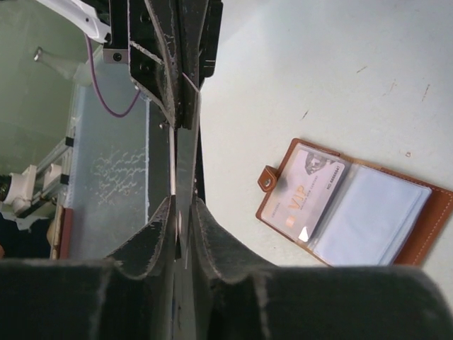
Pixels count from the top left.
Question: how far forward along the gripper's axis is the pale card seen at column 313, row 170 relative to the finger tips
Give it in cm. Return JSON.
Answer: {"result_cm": 11.7}

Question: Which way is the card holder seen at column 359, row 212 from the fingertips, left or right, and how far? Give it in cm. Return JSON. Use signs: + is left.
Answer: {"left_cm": -15.8}

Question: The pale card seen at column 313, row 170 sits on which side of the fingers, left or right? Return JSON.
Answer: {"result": "right"}

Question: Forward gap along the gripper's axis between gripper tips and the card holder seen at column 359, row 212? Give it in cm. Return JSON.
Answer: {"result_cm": 6.1}

